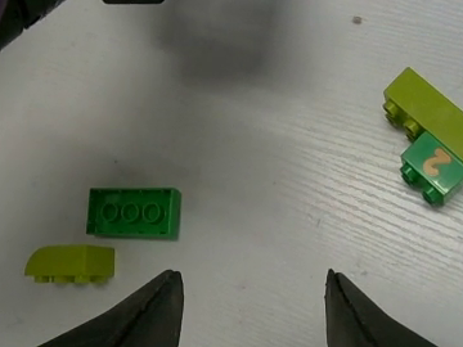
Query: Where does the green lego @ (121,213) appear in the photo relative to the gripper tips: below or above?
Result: Above.
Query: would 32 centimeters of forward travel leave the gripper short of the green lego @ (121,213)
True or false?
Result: False.
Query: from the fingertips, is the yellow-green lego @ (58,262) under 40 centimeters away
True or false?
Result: True.
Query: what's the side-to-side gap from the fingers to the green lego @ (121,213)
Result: Left by 9.6 centimeters.
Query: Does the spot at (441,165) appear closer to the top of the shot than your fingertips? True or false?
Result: True.
